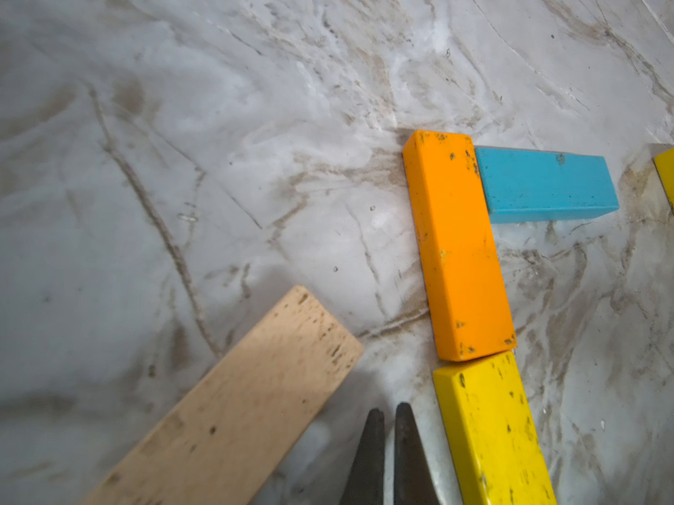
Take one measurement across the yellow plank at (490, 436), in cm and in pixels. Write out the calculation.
Real size ≈ 3.2 cm
Opposite edges: (450, 447), (534, 426)
Size in the image = √((534 - 450)² + (447 - 426)²) = 87 px
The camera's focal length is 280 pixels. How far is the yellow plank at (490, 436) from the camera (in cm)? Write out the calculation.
Depth = focal length · real size / size in the image = 280 · 3.2 / 87 = 10.3 cm
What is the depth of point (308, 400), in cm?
8.1
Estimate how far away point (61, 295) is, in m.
0.078
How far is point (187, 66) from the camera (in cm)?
10.4
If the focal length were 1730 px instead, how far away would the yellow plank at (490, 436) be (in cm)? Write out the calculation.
Depth = focal length · real size / size in the image = 1730 · 3.2 / 87 = 63.6 cm
